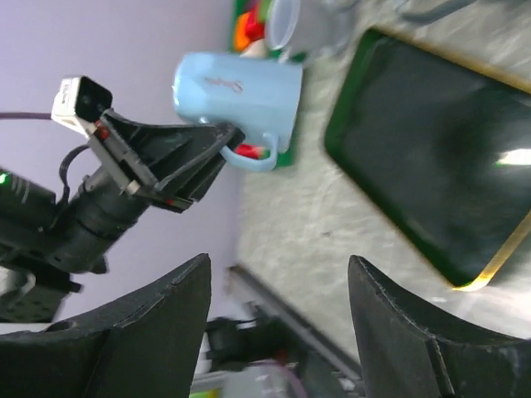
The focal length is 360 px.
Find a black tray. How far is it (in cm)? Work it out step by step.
Position in the image: (461, 149)
Opposite edges: (414, 244), (484, 65)
Apparent size = √((484 − 414)² + (244 − 65)²) = 192 px
True size ≈ 18.7 cm
Depth = focal length × true size / apparent size = 360 × 18.7 / 192 = 35.1 cm
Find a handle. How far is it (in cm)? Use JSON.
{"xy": [259, 165], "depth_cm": 32.6}
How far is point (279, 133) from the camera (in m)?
0.32
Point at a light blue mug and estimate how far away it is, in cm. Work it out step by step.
Position in the image: (253, 93)
Opposite edges: (174, 102), (294, 120)
Apparent size = √((294 − 174)² + (120 − 102)²) = 121 px
True size ≈ 10.6 cm
Depth = focal length × true size / apparent size = 360 × 10.6 / 121 = 31.5 cm
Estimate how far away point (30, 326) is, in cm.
34.1
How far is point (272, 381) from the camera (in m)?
0.71
